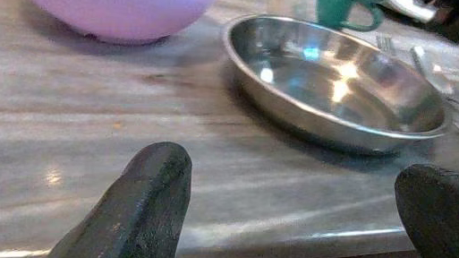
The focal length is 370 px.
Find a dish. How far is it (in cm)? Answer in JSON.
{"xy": [342, 83], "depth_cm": 26.8}
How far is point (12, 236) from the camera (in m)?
0.118
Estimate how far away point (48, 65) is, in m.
0.190
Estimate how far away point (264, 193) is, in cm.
16.5
